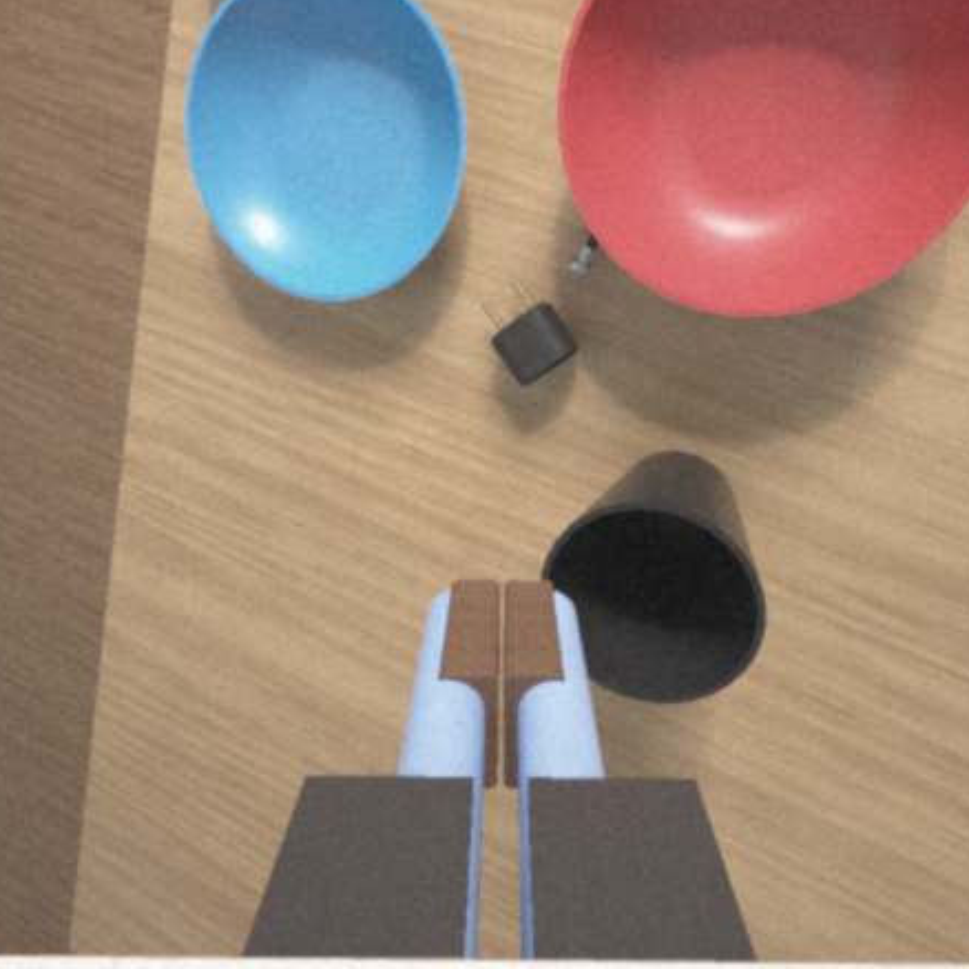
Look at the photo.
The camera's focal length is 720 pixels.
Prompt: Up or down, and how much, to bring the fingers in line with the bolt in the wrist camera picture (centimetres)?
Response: up 6.5

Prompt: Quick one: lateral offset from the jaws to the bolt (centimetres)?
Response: right 3.8

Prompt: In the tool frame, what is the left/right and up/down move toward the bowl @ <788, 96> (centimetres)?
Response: right 11.8; up 13.1

